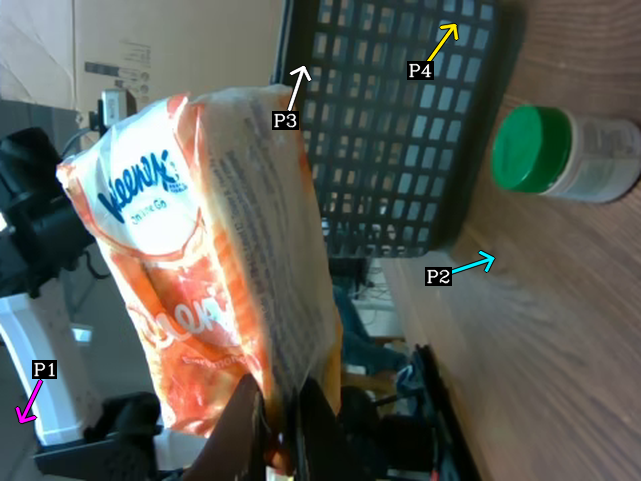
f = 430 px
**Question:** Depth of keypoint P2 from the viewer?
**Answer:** 52.0 centimeters

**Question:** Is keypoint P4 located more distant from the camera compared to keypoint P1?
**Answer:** no

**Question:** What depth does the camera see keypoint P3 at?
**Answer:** 47.4 centimeters

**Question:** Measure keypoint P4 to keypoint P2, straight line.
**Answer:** 26.7 centimeters

